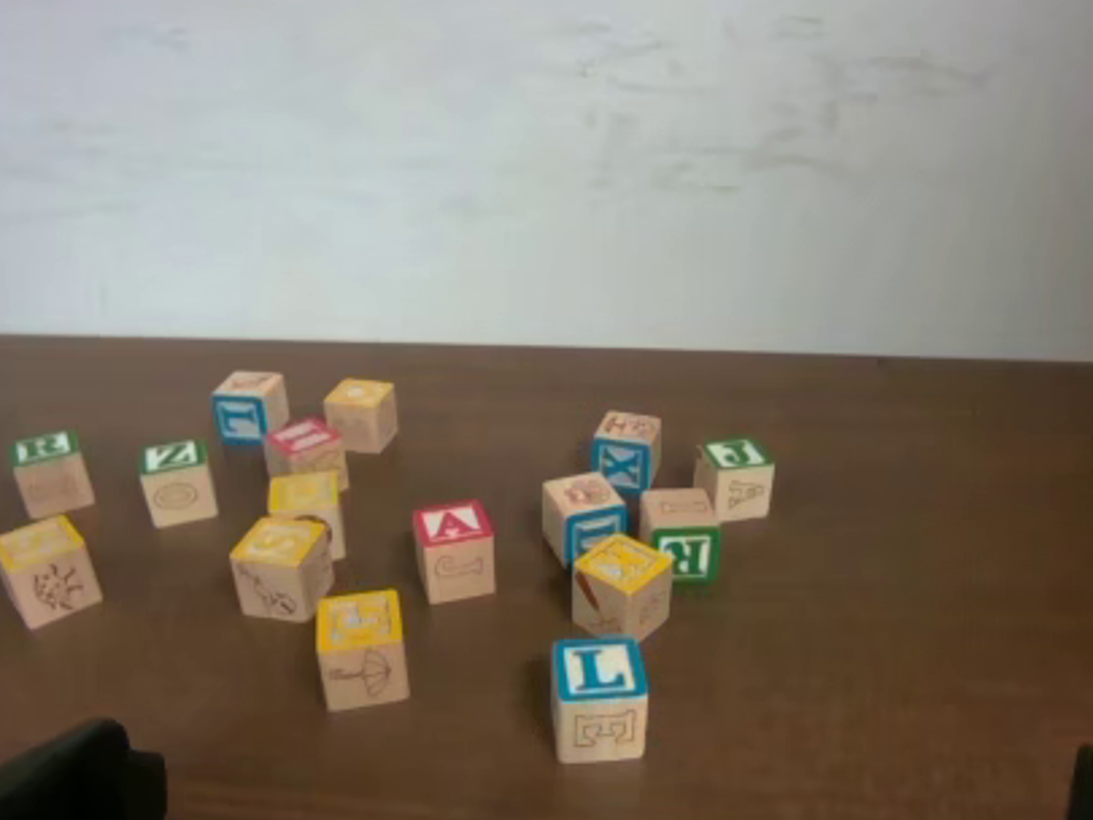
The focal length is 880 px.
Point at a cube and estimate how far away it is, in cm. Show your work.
Pixel: (595, 667)
Edges: (598, 640), (603, 762)
Size in pixels = sqrt((603 - 598)**2 + (762 - 640)**2) = 122 px
Actual size ~ 4.2 cm
Distance from the camera = focal length * actual size / size in pixels = 880 * 4.2 / 122 = 30.3 cm
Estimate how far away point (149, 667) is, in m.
0.34
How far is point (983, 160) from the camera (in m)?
0.56
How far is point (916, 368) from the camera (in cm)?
61.0
